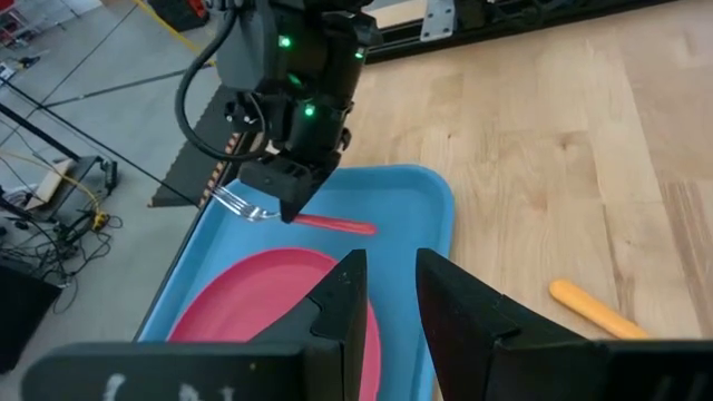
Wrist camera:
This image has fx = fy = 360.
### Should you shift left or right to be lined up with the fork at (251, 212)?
left

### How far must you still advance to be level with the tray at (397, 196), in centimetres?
31.5 centimetres

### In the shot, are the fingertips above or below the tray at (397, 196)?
below

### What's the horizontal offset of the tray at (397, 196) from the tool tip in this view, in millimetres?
34 millimetres to the right

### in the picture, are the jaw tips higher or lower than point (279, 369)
higher

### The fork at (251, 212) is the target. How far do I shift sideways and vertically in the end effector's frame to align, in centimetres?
15.7 centimetres to the left, then 12.0 centimetres down

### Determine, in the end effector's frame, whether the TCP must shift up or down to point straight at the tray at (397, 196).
down

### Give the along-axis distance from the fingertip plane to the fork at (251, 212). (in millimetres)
355 millimetres

